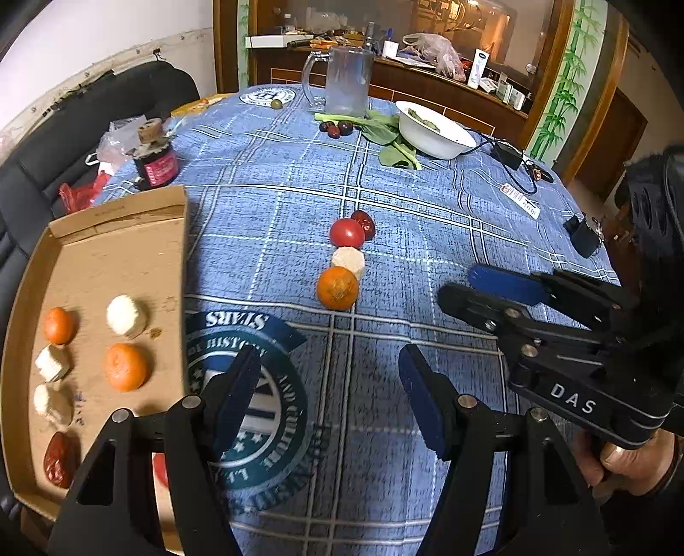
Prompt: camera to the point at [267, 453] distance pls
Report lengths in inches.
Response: 5.5 inches.

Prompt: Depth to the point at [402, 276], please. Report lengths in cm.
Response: 23.4 centimeters.

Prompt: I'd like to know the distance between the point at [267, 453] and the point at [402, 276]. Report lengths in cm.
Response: 18.3 centimeters.

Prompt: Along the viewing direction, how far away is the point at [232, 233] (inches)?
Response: 9.6 inches.

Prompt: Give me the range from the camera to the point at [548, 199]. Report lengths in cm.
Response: 39.1 centimeters.

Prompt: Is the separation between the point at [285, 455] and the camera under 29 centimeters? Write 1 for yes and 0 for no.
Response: 1

